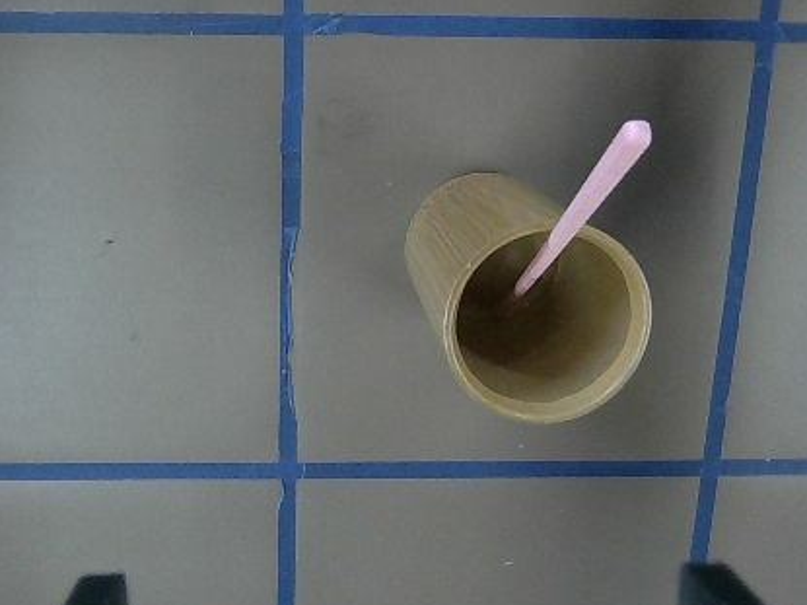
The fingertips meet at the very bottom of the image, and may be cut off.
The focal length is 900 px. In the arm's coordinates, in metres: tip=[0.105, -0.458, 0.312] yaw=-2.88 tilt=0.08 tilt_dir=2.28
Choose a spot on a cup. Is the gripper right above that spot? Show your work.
Cup: at (549, 362)
Where the gripper would land: (333, 262)
Error right in the picture ≈ 0.090 m
Error up in the picture ≈ -0.031 m
Picture right, in the arm's axes = (cos(yaw), sin(yaw)) = (cos(-2.88), sin(-2.88)) = (-0.966, -0.259)
Picture up, in the arm's axes = (-sin(yaw), cos(yaw)) = (0.259, -0.966)
Move = error right · picture right + error up · picture up = 0.090 · (-0.966, -0.259) + (-0.031) · (0.259, -0.966) = (-0.095, 0.007) m
New position = tip + move = (0.105, -0.458) + (-0.095, 0.007) = (0.010, -0.451) m
Distance to move = √((-0.095)² + 0.007²) = 0.095 m
Lined up (within 0.02 m)? 0.095 ≥ 0.02, so no
